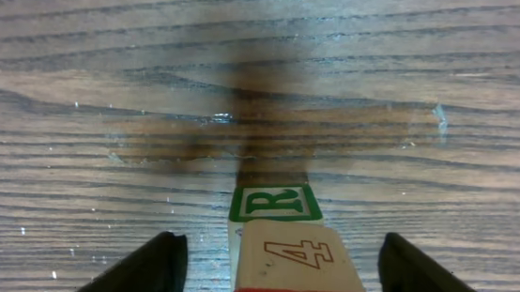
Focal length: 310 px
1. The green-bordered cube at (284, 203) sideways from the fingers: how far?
5mm to the right
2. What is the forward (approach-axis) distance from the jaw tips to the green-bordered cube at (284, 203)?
15mm
